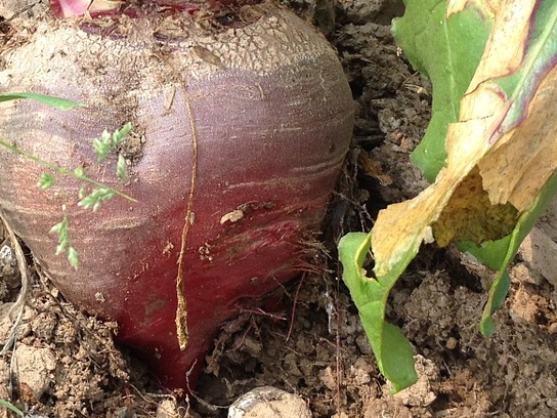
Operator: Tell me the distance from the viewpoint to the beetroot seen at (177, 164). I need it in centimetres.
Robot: 39.8 cm
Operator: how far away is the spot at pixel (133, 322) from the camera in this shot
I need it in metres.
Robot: 0.420 m
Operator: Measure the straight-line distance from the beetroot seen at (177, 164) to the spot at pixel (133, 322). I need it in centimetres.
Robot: 5.1 cm
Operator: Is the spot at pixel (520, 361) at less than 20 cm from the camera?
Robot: no
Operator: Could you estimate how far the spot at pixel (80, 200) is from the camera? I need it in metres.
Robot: 0.400 m
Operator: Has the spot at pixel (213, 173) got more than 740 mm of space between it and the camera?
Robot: no
